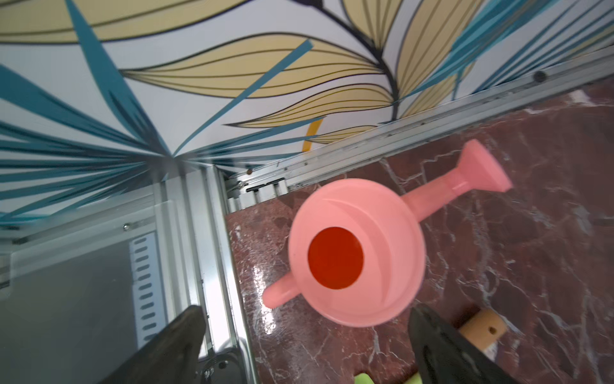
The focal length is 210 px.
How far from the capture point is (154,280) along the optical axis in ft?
0.887

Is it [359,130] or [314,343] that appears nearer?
[314,343]

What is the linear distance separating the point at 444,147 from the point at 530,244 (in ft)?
0.466

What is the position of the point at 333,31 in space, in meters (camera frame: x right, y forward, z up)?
(0.021, 0.164, 0.114)

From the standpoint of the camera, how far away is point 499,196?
265 mm

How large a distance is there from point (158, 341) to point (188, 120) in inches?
7.24

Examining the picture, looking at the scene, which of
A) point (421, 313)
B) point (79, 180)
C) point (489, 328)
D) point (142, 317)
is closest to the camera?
point (421, 313)

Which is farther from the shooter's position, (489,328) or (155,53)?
(489,328)

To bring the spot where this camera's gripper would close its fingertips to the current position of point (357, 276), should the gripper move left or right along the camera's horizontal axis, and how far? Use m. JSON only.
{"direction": "right", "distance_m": 0.036}

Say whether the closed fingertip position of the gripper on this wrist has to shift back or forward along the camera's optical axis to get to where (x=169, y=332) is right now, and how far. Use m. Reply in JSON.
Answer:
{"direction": "back", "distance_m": 0.021}

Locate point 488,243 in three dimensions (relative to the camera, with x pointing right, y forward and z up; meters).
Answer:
(0.216, 0.255, -0.058)

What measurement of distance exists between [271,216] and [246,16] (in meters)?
0.198

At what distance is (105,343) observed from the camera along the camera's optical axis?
0.259 metres

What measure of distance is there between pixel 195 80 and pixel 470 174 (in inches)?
8.62

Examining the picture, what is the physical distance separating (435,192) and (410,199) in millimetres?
20

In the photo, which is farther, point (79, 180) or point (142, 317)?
point (142, 317)

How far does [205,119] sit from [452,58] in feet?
0.905

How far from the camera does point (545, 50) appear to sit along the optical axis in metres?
0.293

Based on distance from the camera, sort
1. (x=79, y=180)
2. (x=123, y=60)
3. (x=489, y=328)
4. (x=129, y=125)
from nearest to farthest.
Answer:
(x=123, y=60) < (x=129, y=125) < (x=489, y=328) < (x=79, y=180)

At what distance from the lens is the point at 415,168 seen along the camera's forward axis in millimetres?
280

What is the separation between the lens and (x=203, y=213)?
0.943 feet

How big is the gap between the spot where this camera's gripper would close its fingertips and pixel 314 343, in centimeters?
18.9

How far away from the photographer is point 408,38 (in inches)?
7.62

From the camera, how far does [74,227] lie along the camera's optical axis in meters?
0.291

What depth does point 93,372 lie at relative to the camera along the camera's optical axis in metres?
0.253

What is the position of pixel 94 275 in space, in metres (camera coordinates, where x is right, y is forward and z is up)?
(-0.273, 0.277, -0.102)

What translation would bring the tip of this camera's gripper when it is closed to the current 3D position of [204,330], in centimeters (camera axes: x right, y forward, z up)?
(-4.7, 0.3, -0.9)
